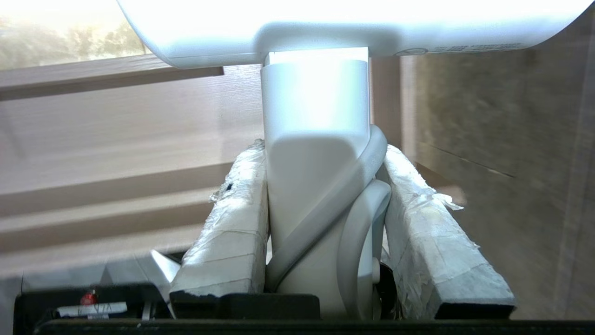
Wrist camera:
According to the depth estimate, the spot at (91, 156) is 51.2 cm from the camera.
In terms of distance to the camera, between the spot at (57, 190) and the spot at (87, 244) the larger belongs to the spot at (57, 190).
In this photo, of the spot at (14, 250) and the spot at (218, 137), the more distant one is the spot at (218, 137).
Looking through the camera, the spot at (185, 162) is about 53.5 cm away.
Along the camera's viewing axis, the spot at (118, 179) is 52.5 cm out.
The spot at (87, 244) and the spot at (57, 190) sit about 23.5 cm from each other.
